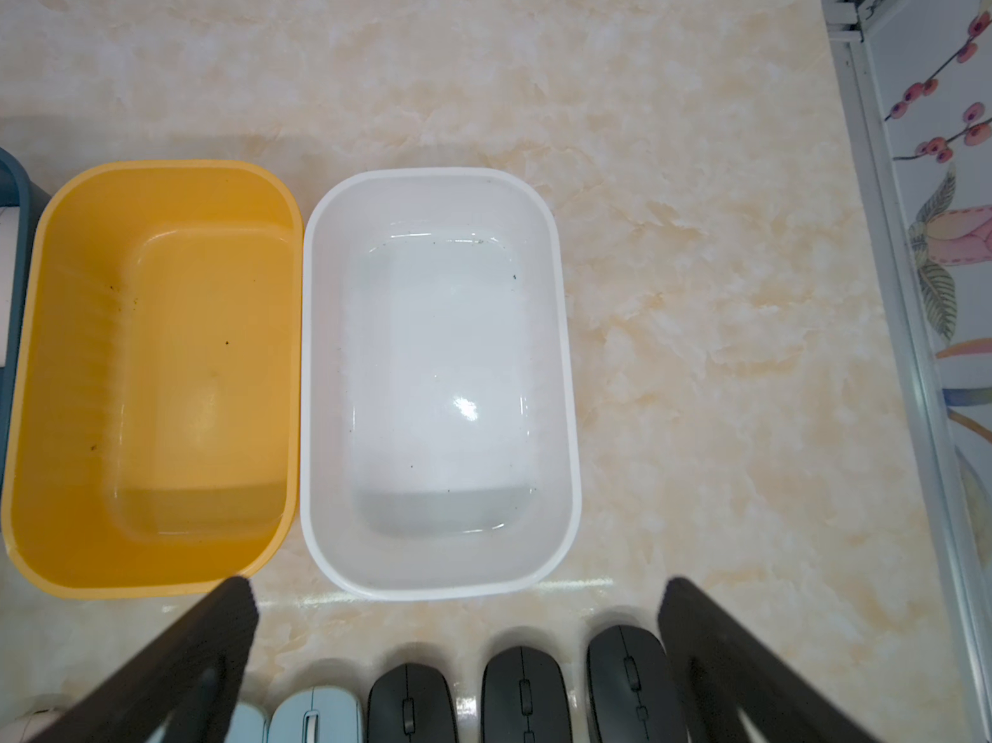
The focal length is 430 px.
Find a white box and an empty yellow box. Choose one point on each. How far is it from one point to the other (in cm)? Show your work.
White box: at (568, 396), depth ≈ 25.9 cm
Empty yellow box: at (27, 409), depth ≈ 24.7 cm
Gap across the image ≈ 31.7 cm
Depth gap = 25.9 - 24.7 = 1.2 cm
Straight-line distance = sqrt(gap across the image^2 + depth gap^2) = sqrt(31.7^2 + 1.2^2) = 31.7 cm
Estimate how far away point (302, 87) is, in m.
0.359
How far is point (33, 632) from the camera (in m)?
0.287
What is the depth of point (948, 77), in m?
0.377
